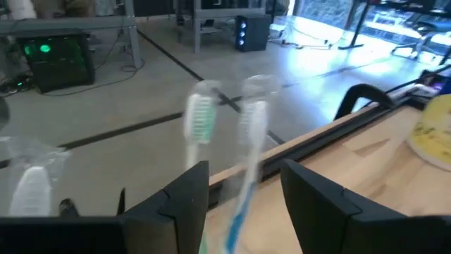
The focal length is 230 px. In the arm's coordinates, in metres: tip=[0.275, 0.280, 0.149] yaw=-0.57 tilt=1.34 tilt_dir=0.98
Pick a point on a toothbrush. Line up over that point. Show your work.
Toothbrush: at (252, 144)
Where the gripper would land: below the image
Error right in the image ≈ 0.008 m
Error up in the image ≈ 0.038 m
Image right, in the arm's axes = (cos(yaw), sin(yaw)) = (cos(-0.57), sin(-0.57)) = (0.842, -0.540)
Image up, in the arm's axes = (-sin(yaw), cos(yaw)) = (0.540, 0.842)
Move = error right × image right + error up × image up = 0.008 × (0.842, -0.540) + 0.038 × (0.540, 0.842) = (0.027, 0.028) m
Goal = tip + move = (0.275, 0.280) + (0.027, 0.028) = (0.302, 0.308) m
Distance to move = √(0.027² + 0.028²) = 0.039 m
Lined up to begin with (within 0.02 m)? 0.039 ≥ 0.02, so no
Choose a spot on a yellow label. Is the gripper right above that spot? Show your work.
Yellow label: at (430, 138)
Where the gripper would land: below the image
Error right in the image ≈ 0.330 m
Error up in the image ≈ 0.217 m
Image right, in the arm's axes = (cos(yaw), sin(yaw)) = (cos(-0.57), sin(-0.57)) = (0.842, -0.540)
Image up, in the arm's axes = (-sin(yaw), cos(yaw)) = (0.540, 0.842)
Move = error right × image right + error up × image up = 0.330 × (0.842, -0.540) + 0.217 × (0.540, 0.842) = (0.395, 0.005) m
Goal = tip + move = (0.275, 0.280) + (0.395, 0.005) = (0.670, 0.285) m
Distance to move = √(0.395² + 0.005²) = 0.395 m
Lined up (within 0.02 m)? 0.395 ≥ 0.02, so no
